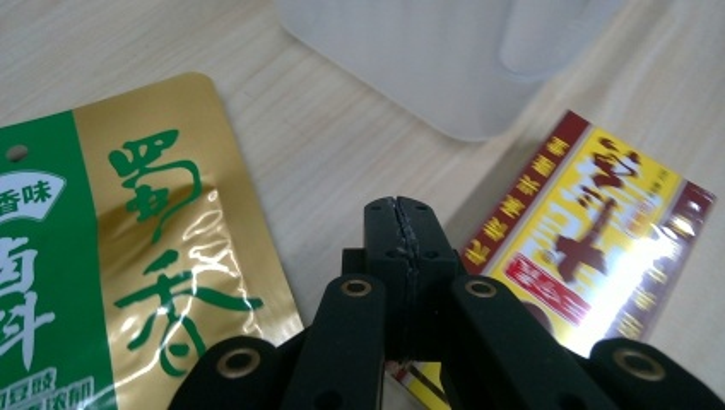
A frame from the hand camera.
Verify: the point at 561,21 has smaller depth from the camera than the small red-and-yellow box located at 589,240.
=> No
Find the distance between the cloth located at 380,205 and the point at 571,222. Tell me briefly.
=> I can't spot any cloth.
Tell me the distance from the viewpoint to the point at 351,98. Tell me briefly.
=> It's about 17.6 centimeters away.
